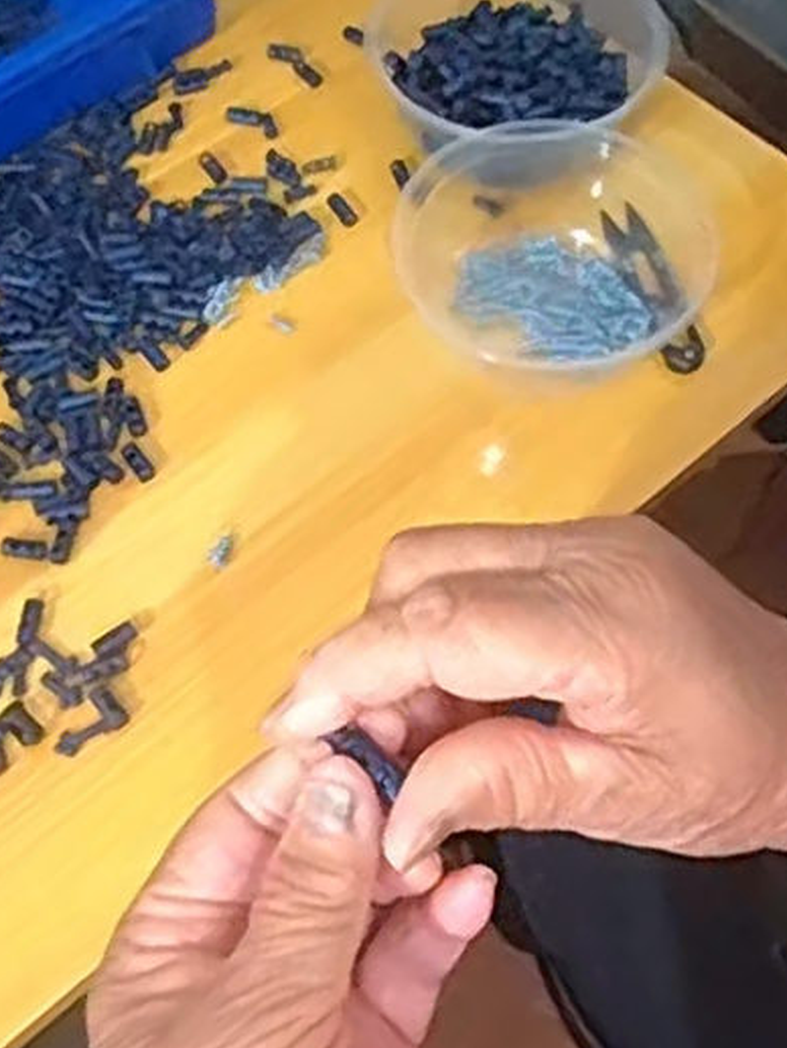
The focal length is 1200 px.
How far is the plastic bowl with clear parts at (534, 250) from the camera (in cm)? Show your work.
Endpoints: (392, 248), (717, 248)
True size ≈ 14.6 cm
Apparent size = 717 − 392 = 325 px
Depth = focal length × true size / apparent size = 1200 × 14.6 / 325 = 53.9 cm
